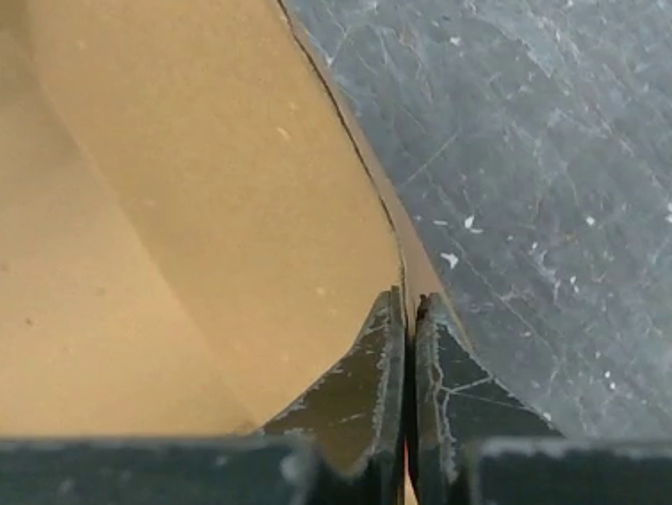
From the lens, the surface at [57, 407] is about 37.2 cm away.
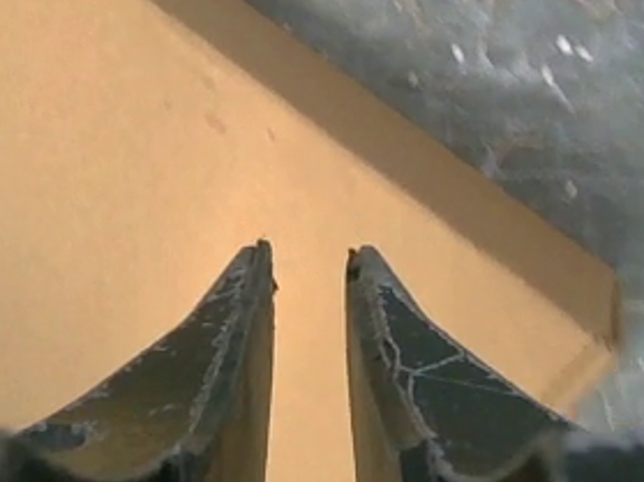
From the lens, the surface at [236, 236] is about 23.8 cm away.
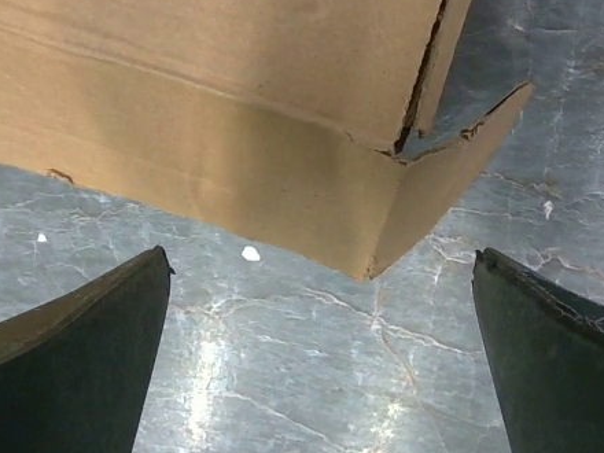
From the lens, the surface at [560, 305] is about 10.0 cm away.
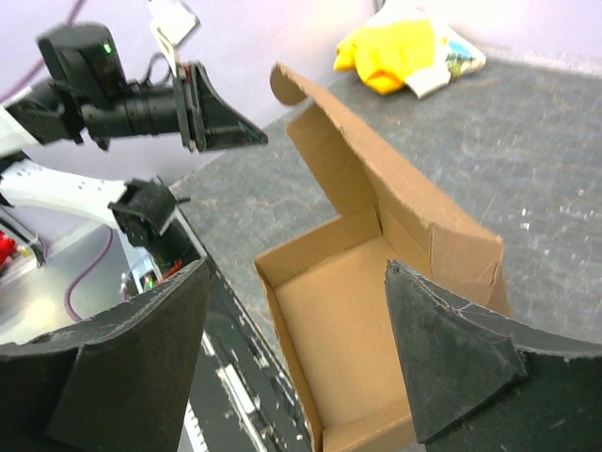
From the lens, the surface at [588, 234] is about 43.3 cm away.
